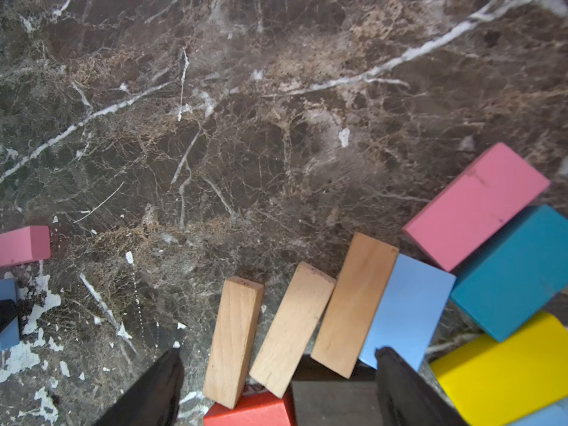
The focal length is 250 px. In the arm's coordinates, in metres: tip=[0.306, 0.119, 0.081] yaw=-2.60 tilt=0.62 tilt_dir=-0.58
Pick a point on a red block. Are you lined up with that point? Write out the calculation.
Red block: pixel (252, 418)
Where the gripper would land, going straight down: (307, 321)
Offset right in the image: about -0.036 m
Offset up in the image: about -0.059 m
Image right, in the arm's axes = (cos(yaw), sin(yaw)) = (cos(-2.60), sin(-2.60)) = (-0.857, -0.516)
Image up, in the arm's axes = (-sin(yaw), cos(yaw)) = (0.516, -0.857)
Move = offset right * image right + offset up * image up = -0.036 * (-0.857, -0.516) + (-0.059) * (0.516, -0.857) = (0.000, 0.069) m
New position = tip + move = (0.306, 0.119) + (0.000, 0.069) = (0.306, 0.188) m
Length of the move = sqrt(0.000^2 + 0.069^2) = 0.069 m
Lined up (within 0.02 m)? 0.069 >= 0.02, so no
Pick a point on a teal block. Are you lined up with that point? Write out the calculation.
Teal block: pixel (527, 271)
Where the gripper would land, going straight down: (307, 321)
Offset right in the image: about 0.107 m
Offset up in the image: about 0.031 m
Image right, in the arm's axes = (cos(yaw), sin(yaw)) = (cos(-2.60), sin(-2.60)) = (-0.857, -0.516)
Image up, in the arm's axes = (-sin(yaw), cos(yaw)) = (0.516, -0.857)
Move = offset right * image right + offset up * image up = 0.107 * (-0.857, -0.516) + 0.031 * (0.516, -0.857) = (-0.076, -0.082) m
New position = tip + move = (0.306, 0.119) + (-0.076, -0.082) = (0.230, 0.037) m
Length of the move = sqrt((-0.076)^2 + (-0.082)^2) = 0.112 m
Lined up (within 0.02 m)? 0.112 >= 0.02, so no
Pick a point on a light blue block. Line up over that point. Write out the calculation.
Light blue block: pixel (408, 305)
Where the gripper would land, going straight down: (307, 321)
Offset right in the image: about 0.055 m
Offset up in the image: about 0.012 m
Image right, in the arm's axes = (cos(yaw), sin(yaw)) = (cos(-2.60), sin(-2.60)) = (-0.857, -0.516)
Image up, in the arm's axes = (-sin(yaw), cos(yaw)) = (0.516, -0.857)
Move = offset right * image right + offset up * image up = 0.055 * (-0.857, -0.516) + 0.012 * (0.516, -0.857) = (-0.041, -0.039) m
New position = tip + move = (0.306, 0.119) + (-0.041, -0.039) = (0.265, 0.080) m
Length of the move = sqrt((-0.041)^2 + (-0.039)^2) = 0.057 m
Lined up already (within 0.02 m)? 0.057 >= 0.02, so no
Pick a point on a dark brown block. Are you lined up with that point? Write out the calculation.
Dark brown block: pixel (334, 408)
Where the gripper would land, going straight down: (307, 321)
Offset right in the image: about 0.015 m
Offset up in the image: about -0.045 m
Image right, in the arm's axes = (cos(yaw), sin(yaw)) = (cos(-2.60), sin(-2.60)) = (-0.857, -0.516)
Image up, in the arm's axes = (-sin(yaw), cos(yaw)) = (0.516, -0.857)
Move = offset right * image right + offset up * image up = 0.015 * (-0.857, -0.516) + (-0.045) * (0.516, -0.857) = (-0.036, 0.031) m
New position = tip + move = (0.306, 0.119) + (-0.036, 0.031) = (0.270, 0.150) m
Length of the move = sqrt((-0.036)^2 + 0.031^2) = 0.048 m
Lined up (within 0.02 m)? 0.048 >= 0.02, so no
